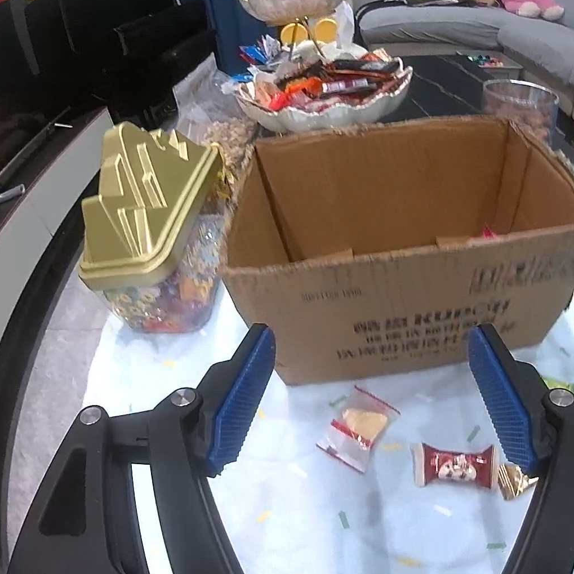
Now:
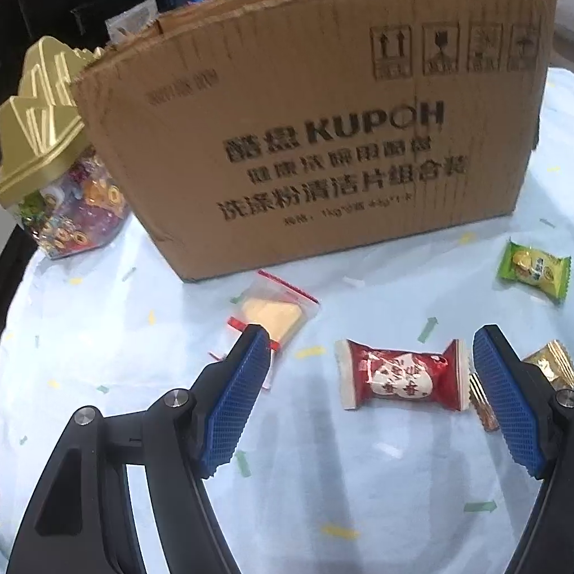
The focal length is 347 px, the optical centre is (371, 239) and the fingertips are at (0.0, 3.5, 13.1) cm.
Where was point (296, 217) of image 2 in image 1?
[391, 357]
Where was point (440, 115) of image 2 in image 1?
[506, 306]
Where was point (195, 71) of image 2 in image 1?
[345, 287]
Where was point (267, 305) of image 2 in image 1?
[363, 414]
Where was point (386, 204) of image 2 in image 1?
[454, 349]
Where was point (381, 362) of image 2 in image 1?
[445, 460]
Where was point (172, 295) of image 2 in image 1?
[279, 397]
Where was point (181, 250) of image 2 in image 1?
[293, 370]
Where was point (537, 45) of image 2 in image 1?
out of view
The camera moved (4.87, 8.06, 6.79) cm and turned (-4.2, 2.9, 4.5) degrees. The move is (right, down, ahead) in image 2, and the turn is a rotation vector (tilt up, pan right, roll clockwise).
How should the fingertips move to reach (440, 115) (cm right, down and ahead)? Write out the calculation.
Match in image 1: (506, 306)
Lens distortion: too large to triangulate
Depth by eye: about 15.5 cm
Right of the camera: about 3.3 cm
Down from the camera: about -5.9 cm
Offset = (right, down, depth) - fingertips = (3.3, -5.9, 15.5) - (0.0, 3.5, 13.1) = (3.3, -9.4, 2.4) cm
Is that point where the fingertips would close? no
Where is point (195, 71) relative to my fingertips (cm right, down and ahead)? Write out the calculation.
Match in image 1: (345, 287)
Lens distortion: too large to triangulate
Depth by eye: about 11.4 cm
Right of the camera: about -7.0 cm
Down from the camera: about -6.7 cm
Offset = (right, down, depth) - fingertips = (-7.0, -6.7, 11.4) - (0.0, 3.5, 13.1) = (-7.0, -10.2, -1.7) cm
Is that point where the fingertips would close? no
